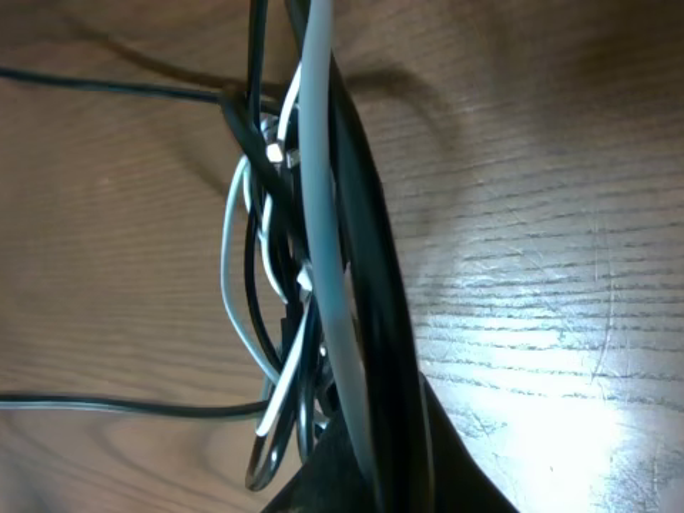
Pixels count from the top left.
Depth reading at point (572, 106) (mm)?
139
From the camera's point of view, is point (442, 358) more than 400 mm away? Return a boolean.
False
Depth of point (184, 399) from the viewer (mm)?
278
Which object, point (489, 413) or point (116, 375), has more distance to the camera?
point (116, 375)
